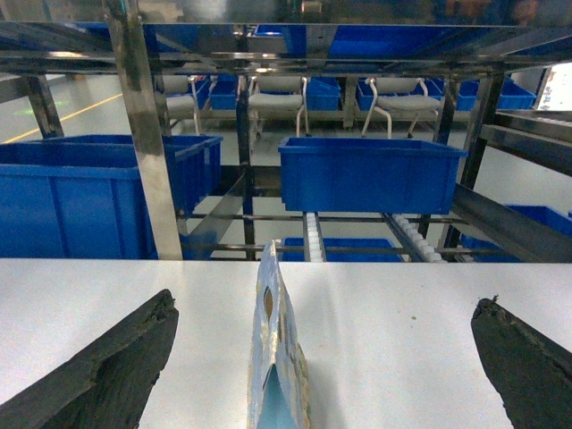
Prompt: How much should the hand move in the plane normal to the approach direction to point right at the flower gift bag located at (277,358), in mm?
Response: 19 mm to the left, 108 mm down

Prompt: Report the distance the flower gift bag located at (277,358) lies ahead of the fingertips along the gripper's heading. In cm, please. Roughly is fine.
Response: about 7 cm

